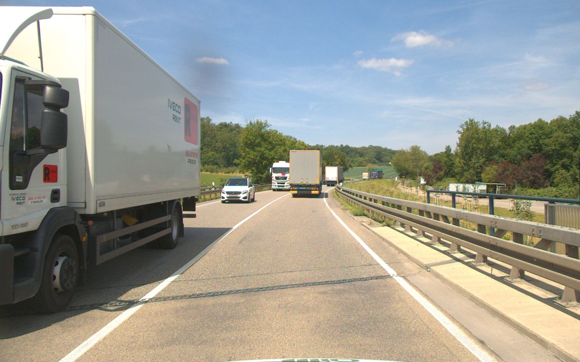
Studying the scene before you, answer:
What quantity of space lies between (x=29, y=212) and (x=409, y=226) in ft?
33.5

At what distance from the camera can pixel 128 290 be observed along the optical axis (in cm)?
681

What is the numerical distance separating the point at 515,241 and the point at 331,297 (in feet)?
8.93

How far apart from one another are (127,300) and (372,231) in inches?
379

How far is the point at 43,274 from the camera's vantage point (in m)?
5.41

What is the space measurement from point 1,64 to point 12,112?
111cm

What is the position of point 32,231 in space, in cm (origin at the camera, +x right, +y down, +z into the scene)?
(-293, 57, 545)

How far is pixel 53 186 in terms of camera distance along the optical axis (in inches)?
222

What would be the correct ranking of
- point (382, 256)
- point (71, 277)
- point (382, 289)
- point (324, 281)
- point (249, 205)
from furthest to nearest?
point (249, 205) > point (382, 256) > point (324, 281) > point (382, 289) > point (71, 277)

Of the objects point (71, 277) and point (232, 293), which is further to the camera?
point (232, 293)

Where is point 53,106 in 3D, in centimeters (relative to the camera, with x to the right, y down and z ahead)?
(-283, -80, 573)

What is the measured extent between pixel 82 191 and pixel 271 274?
10.5ft

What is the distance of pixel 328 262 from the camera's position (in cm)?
915

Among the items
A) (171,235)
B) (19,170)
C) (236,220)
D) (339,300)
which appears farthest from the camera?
(236,220)

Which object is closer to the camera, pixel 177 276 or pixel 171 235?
pixel 177 276

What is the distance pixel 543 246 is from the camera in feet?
21.1

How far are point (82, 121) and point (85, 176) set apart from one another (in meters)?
0.80

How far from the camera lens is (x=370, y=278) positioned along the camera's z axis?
25.6 ft

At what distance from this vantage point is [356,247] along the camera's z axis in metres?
11.3

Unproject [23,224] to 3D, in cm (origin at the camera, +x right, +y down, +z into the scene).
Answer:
(-297, 48, 534)

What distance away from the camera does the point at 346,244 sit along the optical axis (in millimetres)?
12090

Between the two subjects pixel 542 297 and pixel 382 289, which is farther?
pixel 382 289

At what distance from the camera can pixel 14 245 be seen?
17.7 feet
